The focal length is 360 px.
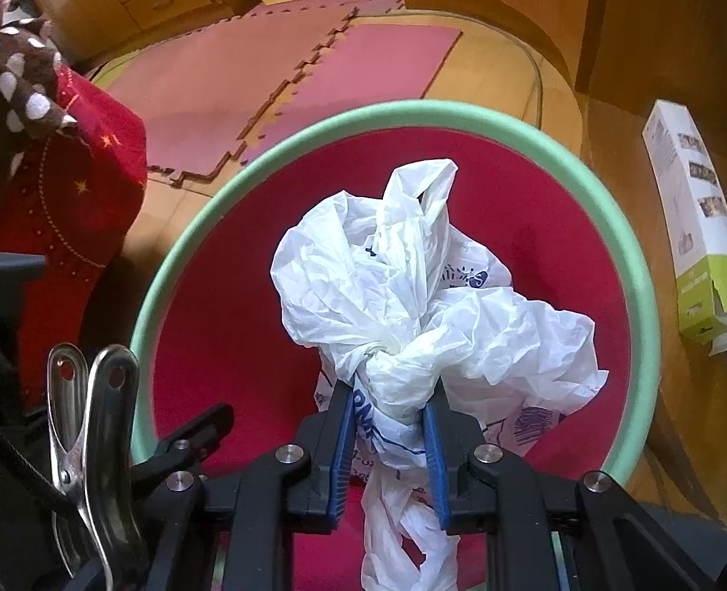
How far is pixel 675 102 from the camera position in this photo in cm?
22.4

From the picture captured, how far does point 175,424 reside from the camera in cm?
16.7

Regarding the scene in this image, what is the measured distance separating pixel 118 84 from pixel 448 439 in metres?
1.587

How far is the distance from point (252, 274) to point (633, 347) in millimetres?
215

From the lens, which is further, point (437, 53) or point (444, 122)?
point (437, 53)

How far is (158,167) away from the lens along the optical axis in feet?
2.068

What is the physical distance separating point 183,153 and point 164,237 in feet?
0.621

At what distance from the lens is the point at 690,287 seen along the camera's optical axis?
194 millimetres

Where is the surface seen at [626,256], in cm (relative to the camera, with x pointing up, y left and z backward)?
(1.5, -10.3, -11.4)

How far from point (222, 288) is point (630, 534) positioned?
0.747ft

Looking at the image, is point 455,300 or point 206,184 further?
point 206,184

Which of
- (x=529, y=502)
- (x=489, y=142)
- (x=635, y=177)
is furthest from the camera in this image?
(x=635, y=177)

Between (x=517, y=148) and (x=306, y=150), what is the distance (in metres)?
0.115

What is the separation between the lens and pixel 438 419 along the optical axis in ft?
0.312

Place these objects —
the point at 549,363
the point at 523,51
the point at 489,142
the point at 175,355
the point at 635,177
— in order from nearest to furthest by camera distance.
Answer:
the point at 549,363
the point at 489,142
the point at 175,355
the point at 635,177
the point at 523,51

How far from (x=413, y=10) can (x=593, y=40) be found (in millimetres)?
562

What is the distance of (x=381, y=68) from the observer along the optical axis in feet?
1.832

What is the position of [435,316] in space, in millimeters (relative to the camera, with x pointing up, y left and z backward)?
(-7, -23, -112)

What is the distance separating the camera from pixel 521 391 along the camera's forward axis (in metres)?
0.112

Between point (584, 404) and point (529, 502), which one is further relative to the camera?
point (584, 404)

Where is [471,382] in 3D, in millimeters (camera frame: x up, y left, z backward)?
(-28, -35, -111)

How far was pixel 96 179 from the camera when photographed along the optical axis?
31.3 cm

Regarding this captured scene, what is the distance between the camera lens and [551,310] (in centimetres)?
11.5
